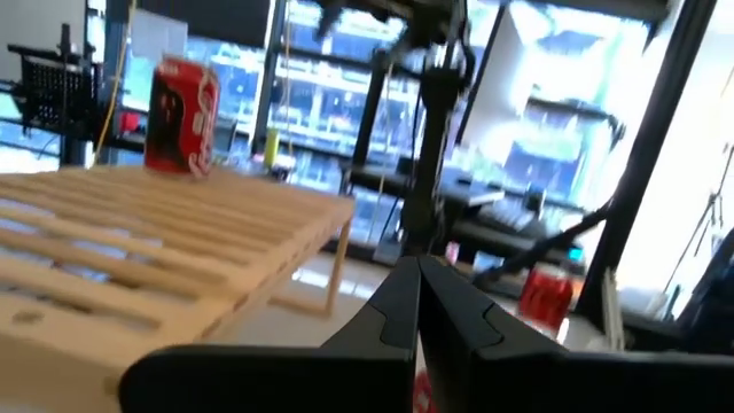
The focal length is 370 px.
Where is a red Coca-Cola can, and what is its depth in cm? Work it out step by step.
Pixel: (546, 297)
Edges: (525, 286), (569, 304)
Size in the image = √((569 - 525)² + (304 - 286)²) = 48 px
Actual size ≈ 6.7 cm
Depth = focal length · actual size / size in the image = 370 · 6.7 / 48 = 51.6 cm
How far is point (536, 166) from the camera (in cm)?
337.8
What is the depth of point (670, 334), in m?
0.728
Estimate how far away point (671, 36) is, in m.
0.639
